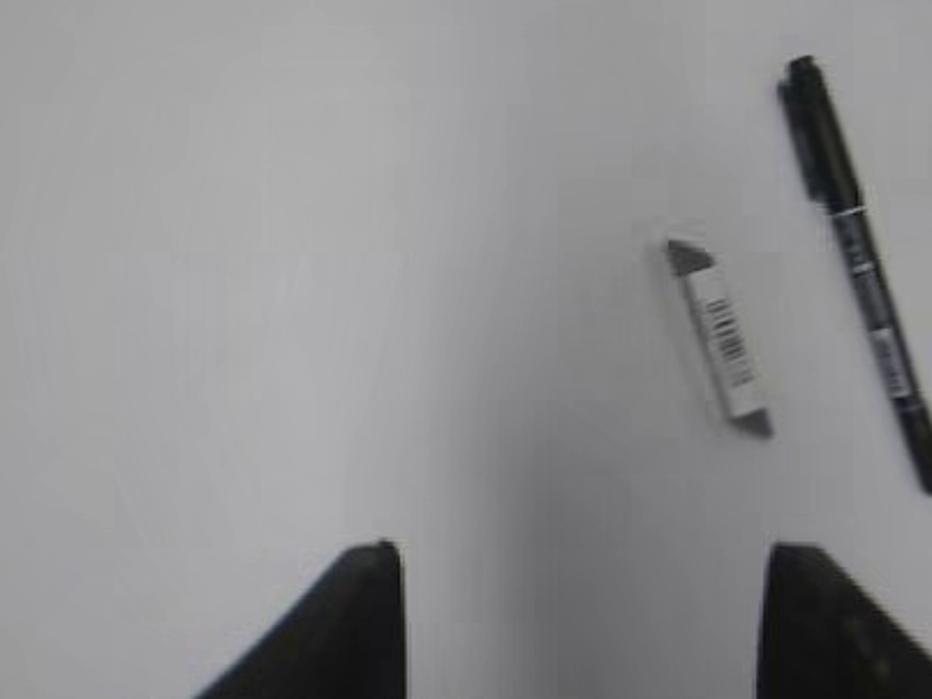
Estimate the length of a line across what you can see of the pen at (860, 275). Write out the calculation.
Physical span: about 13.7 cm
Opposite edges: (793, 60), (928, 493)
Span in pixels = sqrt((928 - 793)^2 + (493 - 60)^2) = 454 px
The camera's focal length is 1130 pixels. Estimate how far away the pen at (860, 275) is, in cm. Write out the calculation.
Distance from the camera = focal length * physical span / span in pixels = 1130 * 13.7 / 454 = 34.1 cm
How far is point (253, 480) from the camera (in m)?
0.334
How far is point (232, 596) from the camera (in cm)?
33.3
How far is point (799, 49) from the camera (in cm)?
35.0
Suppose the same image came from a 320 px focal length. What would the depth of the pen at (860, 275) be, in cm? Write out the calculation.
Distance from the camera = focal length * physical span / span in pixels = 320 * 13.7 / 454 = 9.7 cm
